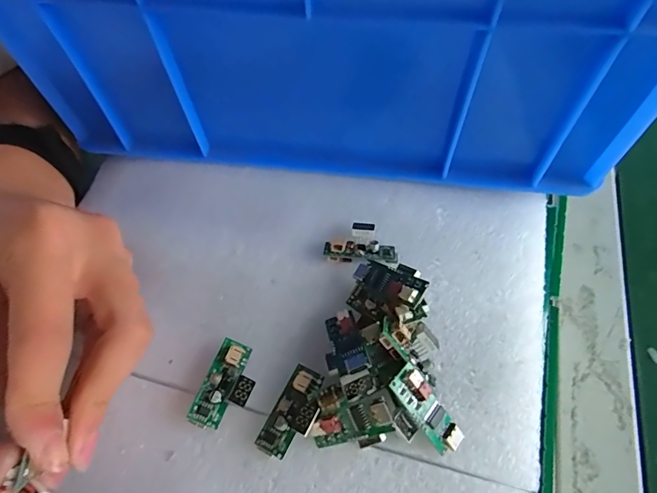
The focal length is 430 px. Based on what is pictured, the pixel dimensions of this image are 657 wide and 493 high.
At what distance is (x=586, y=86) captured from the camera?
0.19m

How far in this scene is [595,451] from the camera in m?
0.21

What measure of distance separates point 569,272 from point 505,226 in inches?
2.22

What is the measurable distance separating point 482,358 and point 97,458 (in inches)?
6.89

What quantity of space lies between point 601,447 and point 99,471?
0.763ft

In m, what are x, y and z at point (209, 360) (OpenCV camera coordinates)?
(-0.057, 0.055, 0.205)

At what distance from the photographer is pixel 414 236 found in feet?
0.77

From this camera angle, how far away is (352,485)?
0.17 metres

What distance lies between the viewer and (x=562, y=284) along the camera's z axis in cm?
25.2

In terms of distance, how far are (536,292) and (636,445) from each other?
89mm

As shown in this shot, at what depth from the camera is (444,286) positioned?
221mm

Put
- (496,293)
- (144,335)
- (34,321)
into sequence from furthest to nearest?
(496,293)
(144,335)
(34,321)

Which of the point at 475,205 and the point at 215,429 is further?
the point at 475,205

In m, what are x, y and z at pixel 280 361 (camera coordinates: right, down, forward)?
(-0.023, 0.055, 0.204)

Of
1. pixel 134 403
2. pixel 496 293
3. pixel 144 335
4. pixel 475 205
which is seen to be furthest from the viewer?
pixel 475 205

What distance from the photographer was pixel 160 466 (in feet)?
0.59

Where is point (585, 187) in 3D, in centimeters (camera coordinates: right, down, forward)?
(14.6, -3.3, 24.2)

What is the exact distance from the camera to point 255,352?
0.672 ft

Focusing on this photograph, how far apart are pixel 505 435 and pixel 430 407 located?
3.5 cm

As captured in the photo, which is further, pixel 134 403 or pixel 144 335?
pixel 134 403

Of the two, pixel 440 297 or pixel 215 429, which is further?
pixel 440 297

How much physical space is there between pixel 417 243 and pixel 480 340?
60mm

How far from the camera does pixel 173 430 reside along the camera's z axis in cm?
18.7
